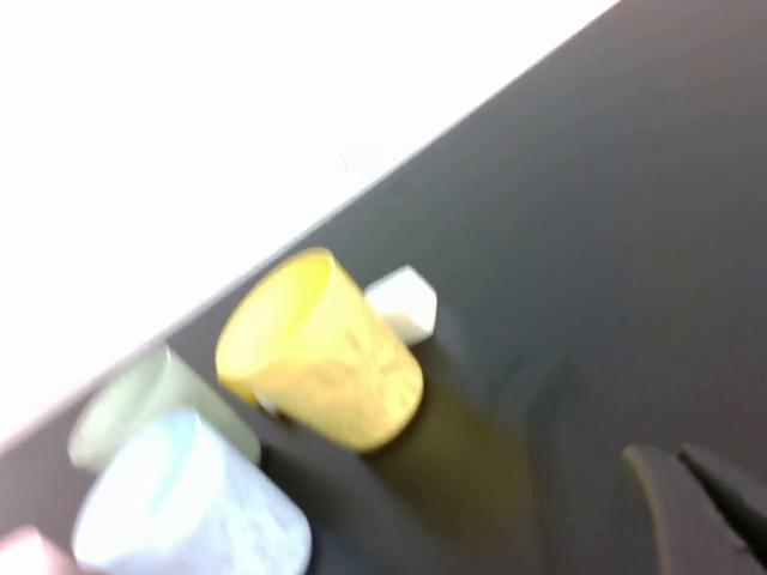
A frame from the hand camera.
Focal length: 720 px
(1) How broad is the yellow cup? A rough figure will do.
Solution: Approx. 6 cm.
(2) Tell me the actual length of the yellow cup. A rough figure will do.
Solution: Approx. 11 cm.
